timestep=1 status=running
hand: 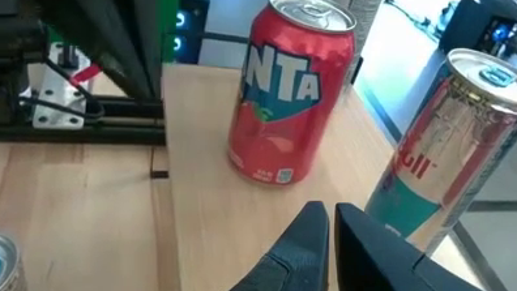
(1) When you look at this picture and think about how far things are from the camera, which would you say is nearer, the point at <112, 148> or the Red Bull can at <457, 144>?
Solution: the Red Bull can at <457, 144>
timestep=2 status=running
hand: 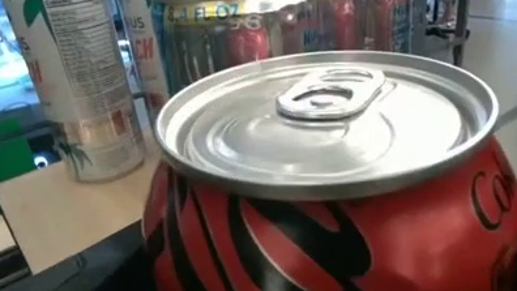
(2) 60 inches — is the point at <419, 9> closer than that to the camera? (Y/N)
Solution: N
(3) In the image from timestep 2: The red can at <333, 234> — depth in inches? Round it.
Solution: 2 inches
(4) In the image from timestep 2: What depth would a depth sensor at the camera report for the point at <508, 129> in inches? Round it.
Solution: 90 inches
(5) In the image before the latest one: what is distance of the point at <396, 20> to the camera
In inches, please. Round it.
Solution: 150 inches
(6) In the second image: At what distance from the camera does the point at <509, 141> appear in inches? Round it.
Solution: 85 inches
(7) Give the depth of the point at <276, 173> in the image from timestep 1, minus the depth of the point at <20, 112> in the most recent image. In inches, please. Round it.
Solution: -64 inches
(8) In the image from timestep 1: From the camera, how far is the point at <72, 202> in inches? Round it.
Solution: 17 inches
